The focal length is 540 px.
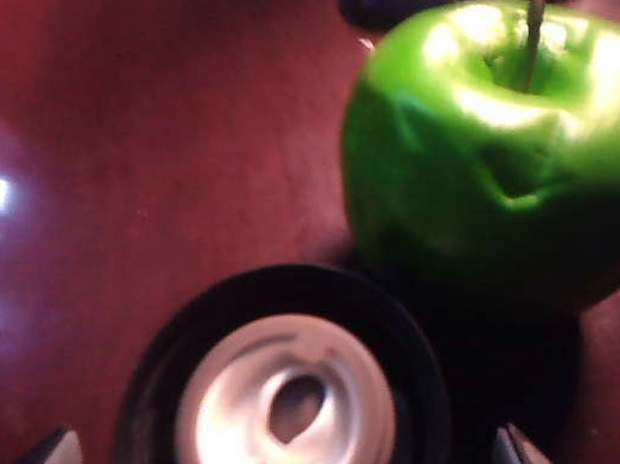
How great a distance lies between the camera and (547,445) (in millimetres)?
132

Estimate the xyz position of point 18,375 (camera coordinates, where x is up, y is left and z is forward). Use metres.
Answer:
(-0.039, 0.079, 0.153)

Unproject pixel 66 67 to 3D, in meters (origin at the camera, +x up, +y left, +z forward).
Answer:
(0.068, 0.100, 0.230)

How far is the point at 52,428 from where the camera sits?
144mm

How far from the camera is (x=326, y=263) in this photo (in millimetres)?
168

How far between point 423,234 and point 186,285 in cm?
8.3

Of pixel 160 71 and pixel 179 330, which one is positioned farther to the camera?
pixel 160 71

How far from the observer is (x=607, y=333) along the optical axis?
147 millimetres

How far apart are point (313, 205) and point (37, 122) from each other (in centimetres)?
11.3

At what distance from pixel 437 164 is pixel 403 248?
0.072 feet

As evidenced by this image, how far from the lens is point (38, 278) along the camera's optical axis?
0.171 metres

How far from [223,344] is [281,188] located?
0.084m

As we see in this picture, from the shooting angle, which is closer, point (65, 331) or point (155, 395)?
point (155, 395)

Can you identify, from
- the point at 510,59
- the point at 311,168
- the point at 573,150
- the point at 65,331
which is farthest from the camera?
the point at 311,168

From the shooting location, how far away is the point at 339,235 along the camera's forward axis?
0.173 m

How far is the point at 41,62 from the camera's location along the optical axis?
23.3 cm

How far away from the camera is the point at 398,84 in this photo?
11.4cm

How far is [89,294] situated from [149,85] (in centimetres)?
9.4

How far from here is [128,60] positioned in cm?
23.1

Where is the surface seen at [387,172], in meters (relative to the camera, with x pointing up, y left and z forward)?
(0.013, -0.017, 0.115)

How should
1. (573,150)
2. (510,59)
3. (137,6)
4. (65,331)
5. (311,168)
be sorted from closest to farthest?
(573,150) < (510,59) < (65,331) < (311,168) < (137,6)

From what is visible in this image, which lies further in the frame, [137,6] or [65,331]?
[137,6]
